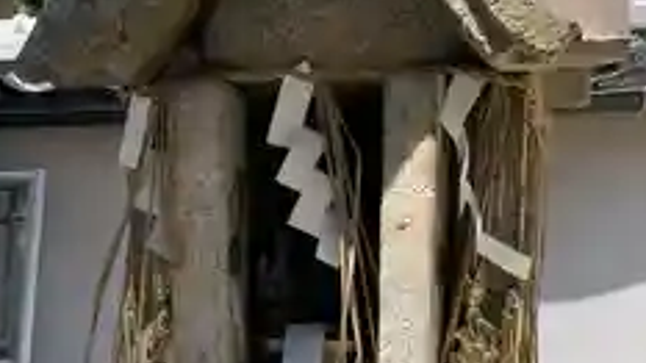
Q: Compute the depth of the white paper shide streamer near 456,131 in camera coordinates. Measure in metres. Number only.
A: 1.68
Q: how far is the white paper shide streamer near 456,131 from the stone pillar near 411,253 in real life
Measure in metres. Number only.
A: 0.12
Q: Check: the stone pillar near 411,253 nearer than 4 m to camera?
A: Yes.
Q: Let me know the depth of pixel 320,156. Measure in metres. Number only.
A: 1.73
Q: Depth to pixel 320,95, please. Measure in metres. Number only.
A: 1.73
